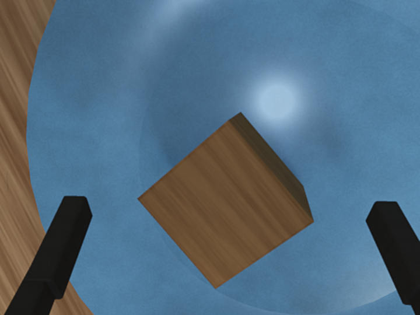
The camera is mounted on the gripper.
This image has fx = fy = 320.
Find which of the plate at pixel (x=181, y=88) and the block at pixel (x=229, y=202) lies farther from the camera. Use a full sentence.
Of the plate at pixel (x=181, y=88) and the block at pixel (x=229, y=202), the one sitting further away is the plate.
Find which of pixel (x=90, y=21) and pixel (x=209, y=238) lies farther from the camera. Use a full sentence.
Of pixel (x=90, y=21) and pixel (x=209, y=238), the one sitting further away is pixel (x=90, y=21).
Find which of pixel (x=295, y=44) and pixel (x=143, y=156) lies farther from the camera. Use a full sentence.
Of pixel (x=295, y=44) and pixel (x=143, y=156), the one sitting further away is pixel (x=143, y=156).
How much distance separates the camera from pixel (x=76, y=79)? Tell me briefly.
Measured from the camera, pixel (x=76, y=79) is 15.5 centimeters away.
How far into the scene is pixel (x=67, y=61), counting from the camera? Tell me briefly.
The depth of pixel (x=67, y=61) is 15.3 centimeters.
Estimate the distance that separates the block at pixel (x=229, y=202) and the plate at pixel (x=181, y=88). Use a full sentence.
Between the block at pixel (x=229, y=202) and the plate at pixel (x=181, y=88), the distance is 6.7 centimeters.
